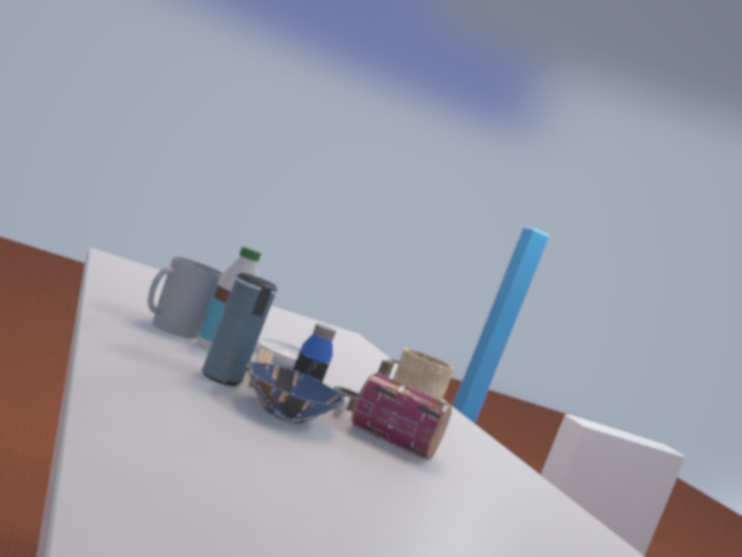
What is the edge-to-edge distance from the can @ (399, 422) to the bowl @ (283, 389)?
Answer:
Around 2 cm.
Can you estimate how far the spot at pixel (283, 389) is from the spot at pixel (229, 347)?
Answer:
Around 9 cm.
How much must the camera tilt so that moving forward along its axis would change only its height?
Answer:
Around 87°.
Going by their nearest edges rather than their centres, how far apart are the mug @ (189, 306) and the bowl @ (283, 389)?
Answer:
Around 19 cm.
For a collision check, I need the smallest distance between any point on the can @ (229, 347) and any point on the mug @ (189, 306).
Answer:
Around 14 cm.
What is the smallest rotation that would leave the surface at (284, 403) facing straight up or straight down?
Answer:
Around 48°.
